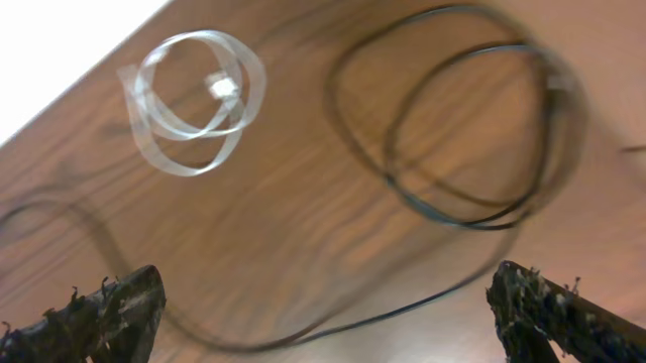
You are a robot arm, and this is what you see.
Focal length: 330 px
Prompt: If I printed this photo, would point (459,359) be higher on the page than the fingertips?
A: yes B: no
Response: B: no

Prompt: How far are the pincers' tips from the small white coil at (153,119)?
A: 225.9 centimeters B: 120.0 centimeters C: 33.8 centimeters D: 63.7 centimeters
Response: C: 33.8 centimeters

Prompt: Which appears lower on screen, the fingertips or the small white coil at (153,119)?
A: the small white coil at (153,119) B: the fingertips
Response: B: the fingertips

